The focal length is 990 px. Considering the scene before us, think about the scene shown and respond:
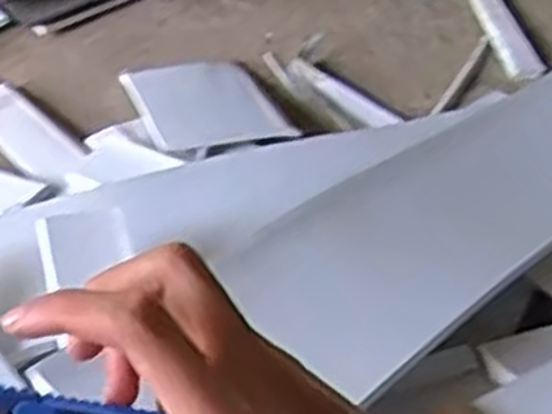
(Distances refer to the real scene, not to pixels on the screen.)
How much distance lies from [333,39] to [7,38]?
1.414 ft

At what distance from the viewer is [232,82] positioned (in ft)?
3.892

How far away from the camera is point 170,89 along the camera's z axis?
1176mm

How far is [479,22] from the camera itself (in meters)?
1.300

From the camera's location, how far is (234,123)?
1.110 m

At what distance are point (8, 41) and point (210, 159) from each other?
0.394m

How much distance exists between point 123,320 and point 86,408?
0.058m

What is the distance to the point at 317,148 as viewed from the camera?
109.9 centimetres

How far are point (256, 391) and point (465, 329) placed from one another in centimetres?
66.6

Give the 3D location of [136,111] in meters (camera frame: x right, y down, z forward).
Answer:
(-0.165, -0.112, 1.151)

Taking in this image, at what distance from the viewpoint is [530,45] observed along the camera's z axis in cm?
124.0

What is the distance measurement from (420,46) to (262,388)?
3.475ft

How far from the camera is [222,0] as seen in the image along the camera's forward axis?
1.387 m

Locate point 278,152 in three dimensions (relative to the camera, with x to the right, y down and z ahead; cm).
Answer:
(0.2, -6.0, 108.7)

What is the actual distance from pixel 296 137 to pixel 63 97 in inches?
11.83

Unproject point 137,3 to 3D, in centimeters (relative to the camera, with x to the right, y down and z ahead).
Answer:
(-19.5, -28.6, 137.3)

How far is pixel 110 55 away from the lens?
4.177 ft

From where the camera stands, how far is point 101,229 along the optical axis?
824mm
